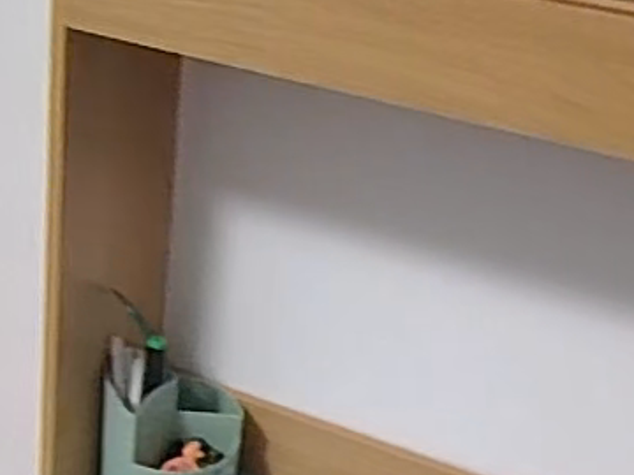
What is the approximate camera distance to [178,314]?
903 mm

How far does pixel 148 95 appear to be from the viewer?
816 millimetres

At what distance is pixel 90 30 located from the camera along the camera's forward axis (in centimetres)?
66.4

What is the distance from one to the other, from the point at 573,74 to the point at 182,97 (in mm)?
369

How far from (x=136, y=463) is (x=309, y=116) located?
32.1 centimetres

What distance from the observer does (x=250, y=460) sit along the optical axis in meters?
0.91

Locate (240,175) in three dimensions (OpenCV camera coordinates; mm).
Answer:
(-66, -53, 849)

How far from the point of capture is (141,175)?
2.738 ft

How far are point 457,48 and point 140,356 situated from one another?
1.347 feet

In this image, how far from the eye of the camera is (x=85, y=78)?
757 millimetres

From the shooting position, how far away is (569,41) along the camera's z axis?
0.56m

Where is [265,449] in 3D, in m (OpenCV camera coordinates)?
(-0.049, 0.197, 0.907)

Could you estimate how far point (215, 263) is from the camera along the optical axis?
0.89 meters

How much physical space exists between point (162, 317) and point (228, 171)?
0.15 metres

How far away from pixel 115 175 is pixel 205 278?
0.458 feet

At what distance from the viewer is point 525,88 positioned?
1.893ft

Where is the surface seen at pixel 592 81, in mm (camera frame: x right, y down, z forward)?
(152, -86, 563)
